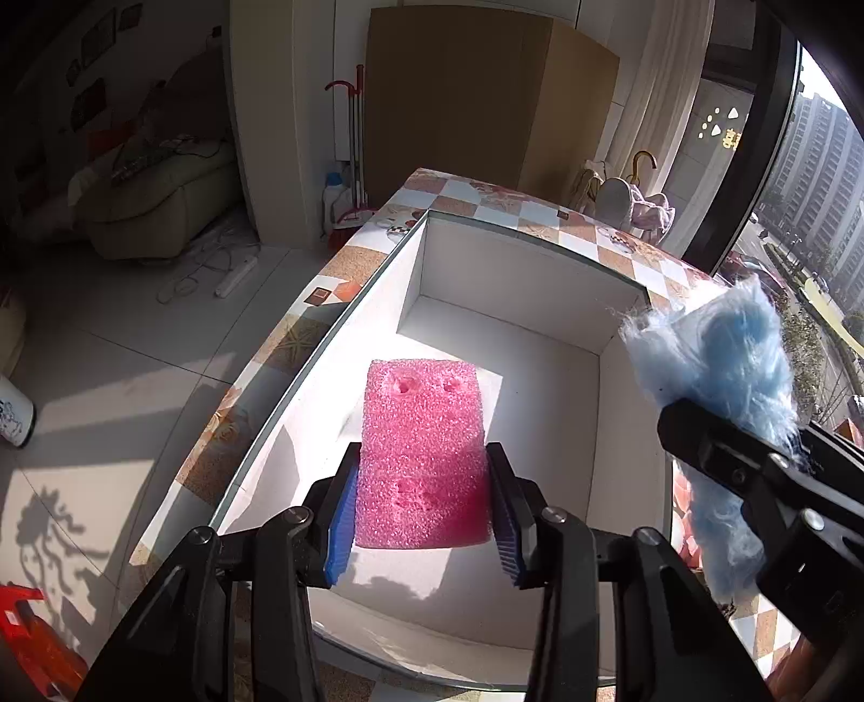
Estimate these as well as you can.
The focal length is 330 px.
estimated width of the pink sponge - 42 mm
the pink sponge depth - 103 mm
